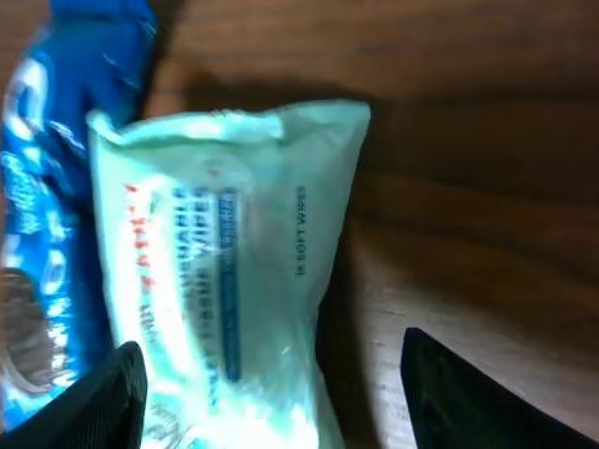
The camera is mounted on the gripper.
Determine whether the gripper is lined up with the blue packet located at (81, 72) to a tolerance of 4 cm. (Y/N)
N
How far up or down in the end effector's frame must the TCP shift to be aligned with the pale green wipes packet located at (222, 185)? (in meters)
The up/down offset of the pale green wipes packet located at (222, 185) from the tool axis, in the gripper frame, is 0.039 m up.
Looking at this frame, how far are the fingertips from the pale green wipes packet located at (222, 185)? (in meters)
Around 0.045 m to the pale green wipes packet located at (222, 185).
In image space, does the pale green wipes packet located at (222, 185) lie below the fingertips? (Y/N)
N.
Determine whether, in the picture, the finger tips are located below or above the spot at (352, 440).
The finger tips appear above the spot at (352, 440) in the picture.
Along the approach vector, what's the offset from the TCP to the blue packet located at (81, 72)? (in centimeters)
Around 7.1 cm forward.
